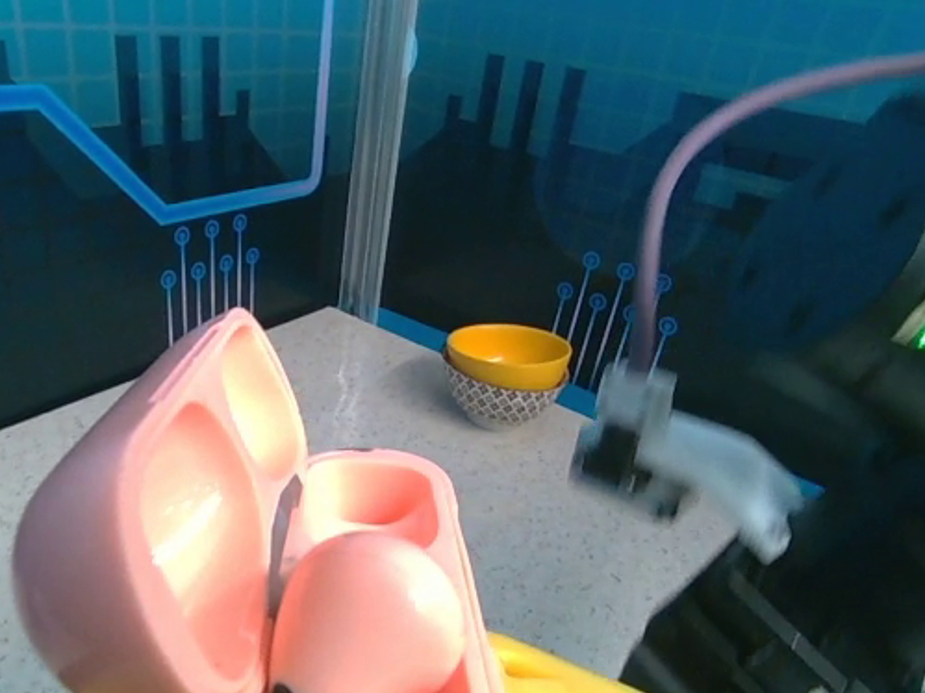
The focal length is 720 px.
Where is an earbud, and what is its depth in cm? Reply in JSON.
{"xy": [369, 634], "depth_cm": 5.1}
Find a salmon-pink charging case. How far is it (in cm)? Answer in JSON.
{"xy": [143, 551], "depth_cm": 4.6}
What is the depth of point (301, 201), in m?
0.790
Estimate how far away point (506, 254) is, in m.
0.786
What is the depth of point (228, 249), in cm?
73.3
